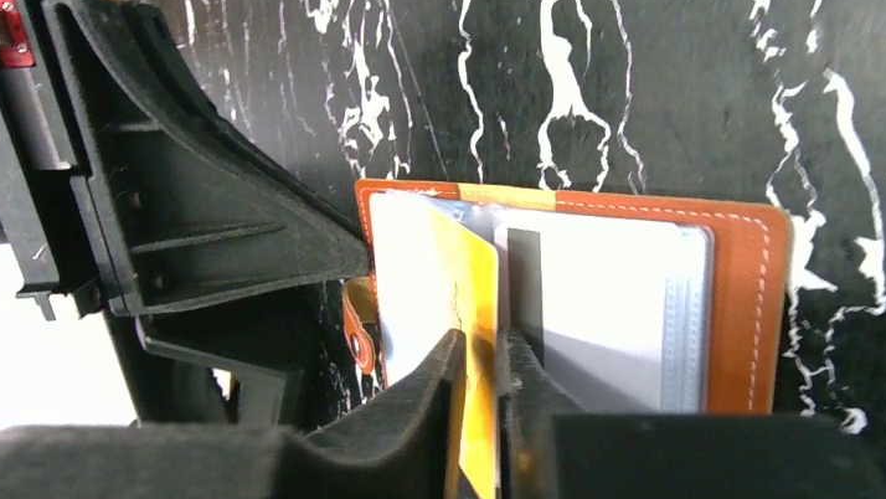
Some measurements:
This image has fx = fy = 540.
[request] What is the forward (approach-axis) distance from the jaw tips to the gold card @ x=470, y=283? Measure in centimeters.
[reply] around 1.6 centimeters
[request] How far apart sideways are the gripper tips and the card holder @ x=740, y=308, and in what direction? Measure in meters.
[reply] 0.056 meters right
